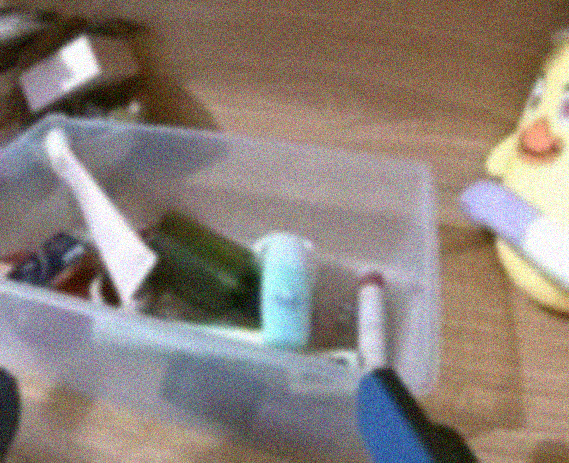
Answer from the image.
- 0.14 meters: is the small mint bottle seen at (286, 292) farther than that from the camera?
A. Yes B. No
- A
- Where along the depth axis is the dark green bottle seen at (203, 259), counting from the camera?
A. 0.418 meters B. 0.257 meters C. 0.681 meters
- B
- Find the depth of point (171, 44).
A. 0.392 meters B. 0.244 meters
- A
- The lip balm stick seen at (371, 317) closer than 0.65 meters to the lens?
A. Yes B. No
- A
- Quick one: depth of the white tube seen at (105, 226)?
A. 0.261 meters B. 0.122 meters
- A
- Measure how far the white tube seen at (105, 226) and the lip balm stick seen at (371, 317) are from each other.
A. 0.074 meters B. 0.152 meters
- B
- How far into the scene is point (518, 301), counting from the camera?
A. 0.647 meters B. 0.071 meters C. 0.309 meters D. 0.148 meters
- C
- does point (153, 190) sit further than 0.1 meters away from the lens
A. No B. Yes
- B
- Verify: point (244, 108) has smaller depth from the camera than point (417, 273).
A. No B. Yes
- A
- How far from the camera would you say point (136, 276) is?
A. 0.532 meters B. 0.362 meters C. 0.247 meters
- C
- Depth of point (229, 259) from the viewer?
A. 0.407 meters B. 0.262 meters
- B
